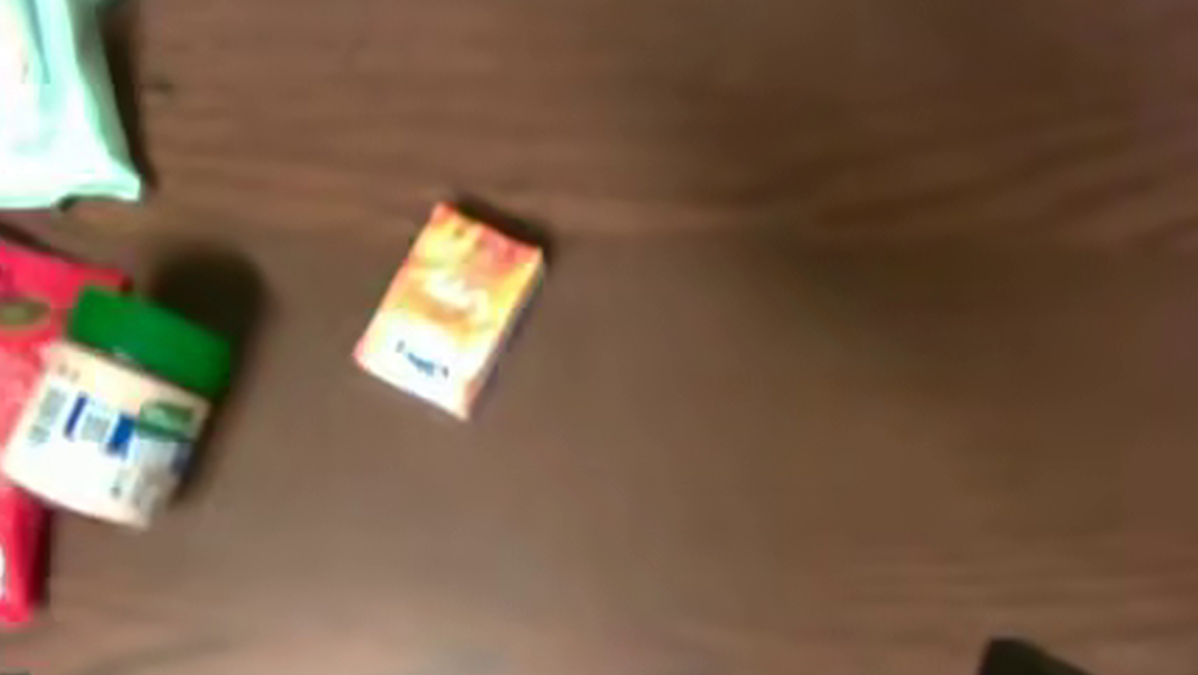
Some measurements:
Would the orange box @ column 452, row 306 turn out too wide for fingers spreading to 3 cm? Reply YES or NO. YES
is the orange box @ column 452, row 306 left or right of the jar @ column 113, row 410 in this picture? right
To land on the jar @ column 113, row 410, should the orange box @ column 452, row 306 move up or down on screen? down
